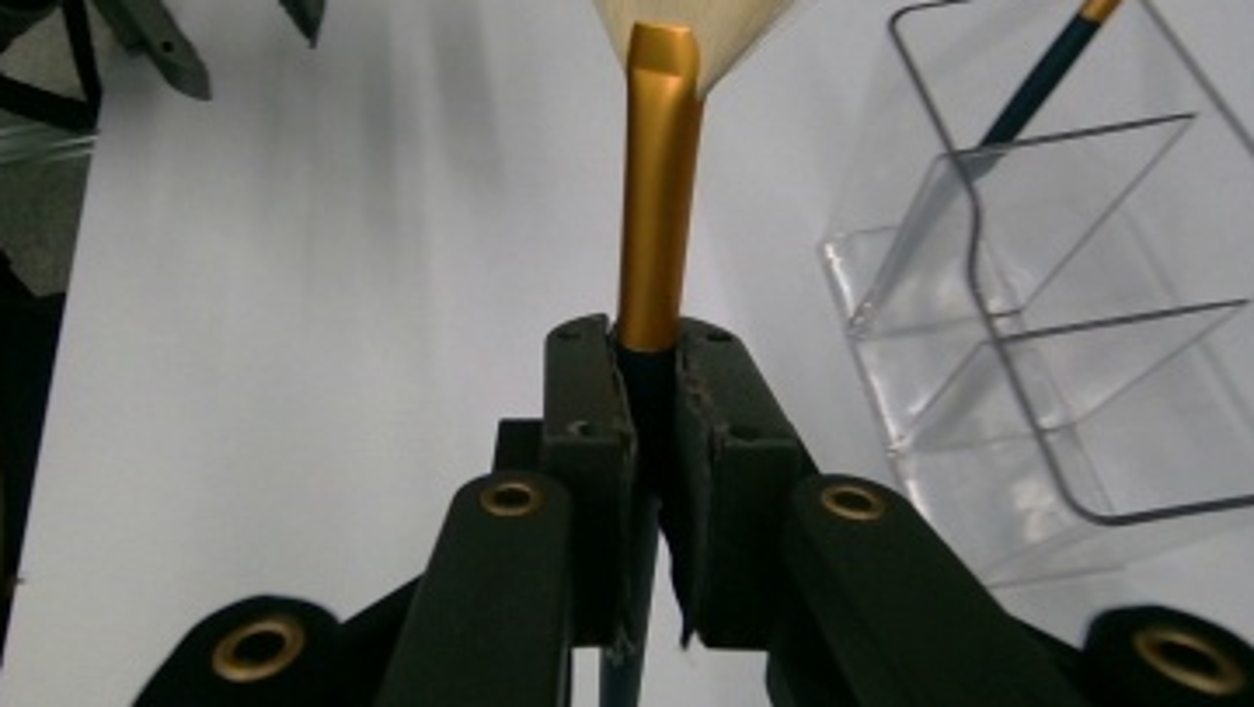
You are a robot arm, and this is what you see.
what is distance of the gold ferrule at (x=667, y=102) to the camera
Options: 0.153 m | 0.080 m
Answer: 0.080 m
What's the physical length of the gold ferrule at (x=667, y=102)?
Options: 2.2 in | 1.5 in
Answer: 1.5 in
